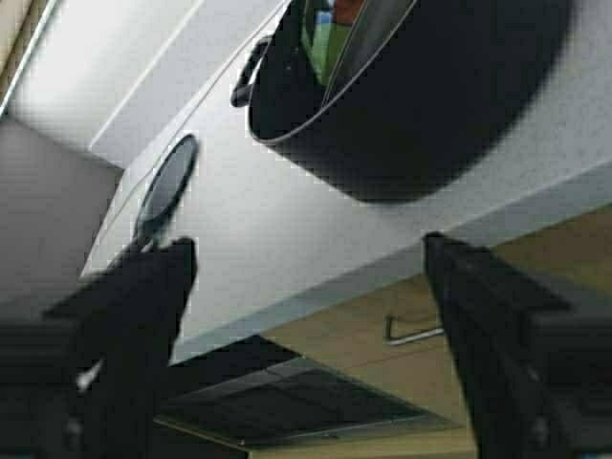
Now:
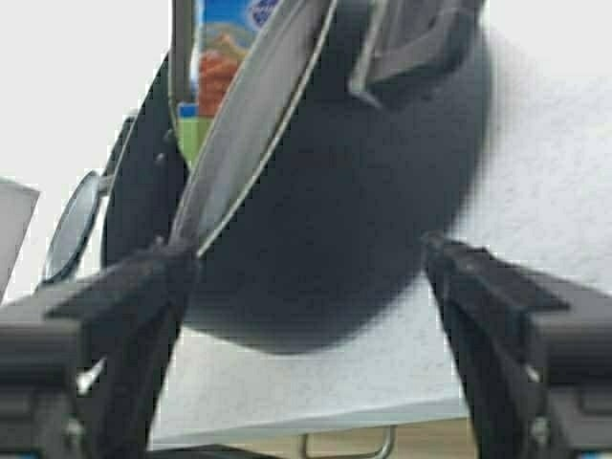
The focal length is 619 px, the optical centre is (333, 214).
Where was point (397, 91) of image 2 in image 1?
out of view
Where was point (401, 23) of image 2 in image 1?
out of view
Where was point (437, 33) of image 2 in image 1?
out of view
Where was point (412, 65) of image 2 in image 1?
out of view
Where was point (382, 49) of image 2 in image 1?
out of view
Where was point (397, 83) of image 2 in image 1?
out of view
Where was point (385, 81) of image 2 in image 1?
out of view
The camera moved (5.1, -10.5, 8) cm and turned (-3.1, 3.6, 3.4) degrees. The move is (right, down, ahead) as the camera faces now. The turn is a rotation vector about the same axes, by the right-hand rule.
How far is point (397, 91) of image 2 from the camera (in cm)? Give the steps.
Match in image 1: out of view, so can't triangulate
Estimated depth ≈ 20.4 cm
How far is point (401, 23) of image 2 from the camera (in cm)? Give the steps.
Match in image 1: out of view, so can't triangulate
Estimated depth ≈ 21.4 cm
